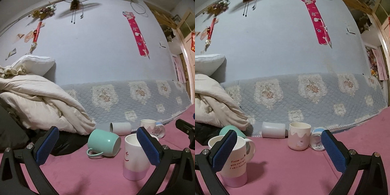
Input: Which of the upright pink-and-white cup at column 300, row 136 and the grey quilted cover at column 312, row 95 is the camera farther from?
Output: The grey quilted cover.
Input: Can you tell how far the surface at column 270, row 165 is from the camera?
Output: 23 centimeters.
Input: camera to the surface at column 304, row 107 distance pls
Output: 59 centimeters.
